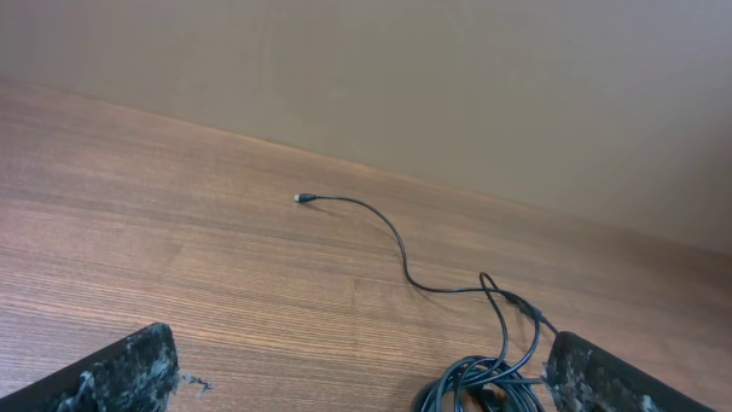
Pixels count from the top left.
The camera is separated from the plug at pixel column 302, row 199 by 0.482 m.
The range from the camera to the point at column 528, row 212 is 0.671 m.
The camera is separated from the point at column 198, row 392 by 0.247 m.
Measured point to point, the plug at pixel column 302, row 199 and the point at column 91, row 164 are 0.228 m apart.
As the crow flies, the point at column 88, row 175 to the point at column 713, row 116 is 0.894 m.
Between the point at column 280, row 313 and the point at column 91, row 164, the one lying at greater depth is the point at column 91, row 164.
The distance from the point at column 528, row 212 to the point at column 268, row 33 is 0.498 m.
